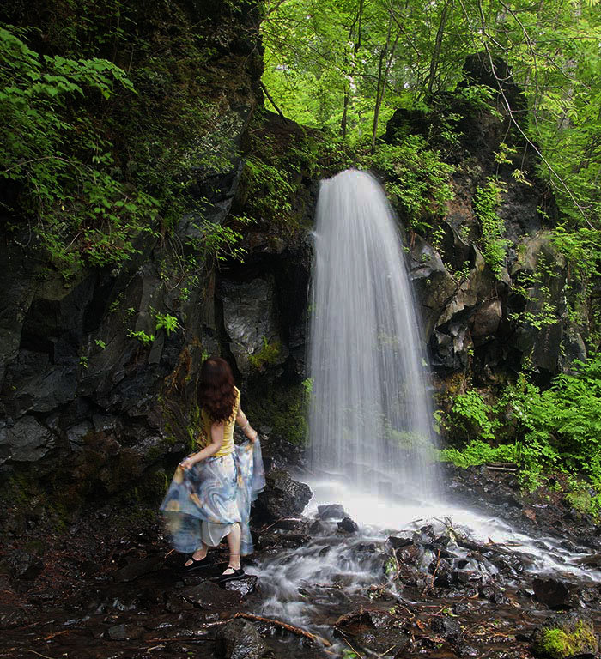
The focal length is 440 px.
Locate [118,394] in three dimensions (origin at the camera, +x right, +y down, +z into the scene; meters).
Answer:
(-2.12, 0.76, 5.09)

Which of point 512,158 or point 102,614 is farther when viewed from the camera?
point 512,158

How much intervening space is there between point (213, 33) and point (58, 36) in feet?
7.72

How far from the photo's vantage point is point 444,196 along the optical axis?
987 centimetres

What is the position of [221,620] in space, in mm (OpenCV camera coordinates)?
(-600, 2228, 3334)

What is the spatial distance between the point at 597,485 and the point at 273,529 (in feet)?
20.6

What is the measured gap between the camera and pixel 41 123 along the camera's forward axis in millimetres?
3641

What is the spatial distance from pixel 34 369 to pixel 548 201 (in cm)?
1254

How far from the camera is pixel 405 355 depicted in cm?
885

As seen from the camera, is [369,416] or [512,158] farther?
[512,158]

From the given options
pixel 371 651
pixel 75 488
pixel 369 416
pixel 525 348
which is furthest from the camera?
pixel 525 348

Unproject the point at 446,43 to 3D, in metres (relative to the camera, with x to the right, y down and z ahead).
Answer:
(3.89, -7.66, 11.67)

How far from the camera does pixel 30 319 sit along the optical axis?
426cm

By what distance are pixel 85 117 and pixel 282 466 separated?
6.04 meters

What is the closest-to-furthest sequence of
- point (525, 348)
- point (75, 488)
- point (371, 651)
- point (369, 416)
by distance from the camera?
1. point (371, 651)
2. point (75, 488)
3. point (369, 416)
4. point (525, 348)

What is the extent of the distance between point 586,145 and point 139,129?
40.1 ft

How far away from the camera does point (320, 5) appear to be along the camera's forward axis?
26.4 feet

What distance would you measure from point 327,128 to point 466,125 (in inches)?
145

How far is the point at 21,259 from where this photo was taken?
4.16m

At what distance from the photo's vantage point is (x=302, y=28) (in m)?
8.02

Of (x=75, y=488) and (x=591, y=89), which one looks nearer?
(x=75, y=488)

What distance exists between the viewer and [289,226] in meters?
7.95

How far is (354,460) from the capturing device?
835 centimetres
